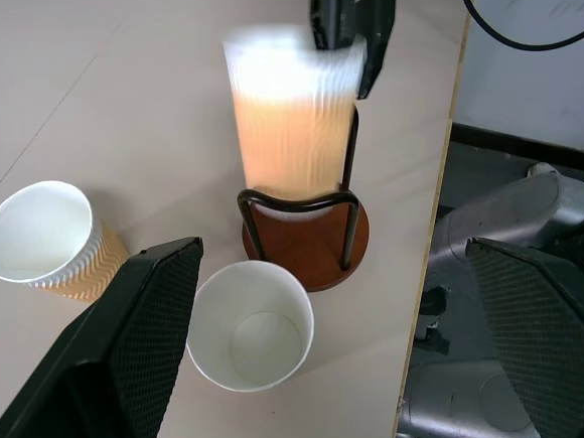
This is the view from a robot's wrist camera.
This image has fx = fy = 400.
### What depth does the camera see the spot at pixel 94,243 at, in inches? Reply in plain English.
I'd estimate 10.3 in.

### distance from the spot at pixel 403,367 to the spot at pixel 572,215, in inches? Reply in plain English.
The distance is about 10.3 in.

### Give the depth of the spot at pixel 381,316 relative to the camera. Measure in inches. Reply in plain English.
The depth is 12.1 in.

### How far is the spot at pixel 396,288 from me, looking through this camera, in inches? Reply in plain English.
It's 12.5 in away.

